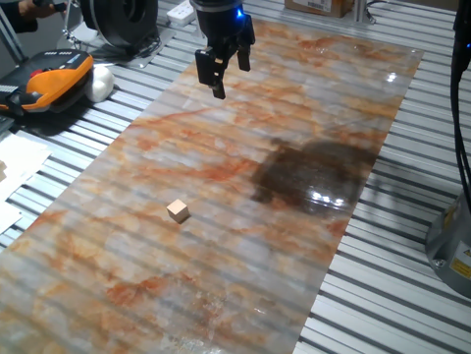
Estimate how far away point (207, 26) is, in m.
0.715
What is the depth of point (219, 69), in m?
0.762
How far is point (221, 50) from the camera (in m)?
0.747
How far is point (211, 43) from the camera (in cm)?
73.8
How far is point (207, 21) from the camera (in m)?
0.708
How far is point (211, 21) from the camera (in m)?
0.705
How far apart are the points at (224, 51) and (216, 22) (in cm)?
6.1
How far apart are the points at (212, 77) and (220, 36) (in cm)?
6.6
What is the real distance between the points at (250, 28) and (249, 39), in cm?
2.5
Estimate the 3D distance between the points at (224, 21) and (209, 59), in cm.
6.4
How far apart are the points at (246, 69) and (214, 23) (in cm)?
16.0
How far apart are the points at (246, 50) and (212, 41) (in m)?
0.100
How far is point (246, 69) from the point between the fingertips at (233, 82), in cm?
4.3
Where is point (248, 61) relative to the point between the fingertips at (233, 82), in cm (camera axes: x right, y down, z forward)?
2.8, -4.0, 0.7
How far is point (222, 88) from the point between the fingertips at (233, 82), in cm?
5.4
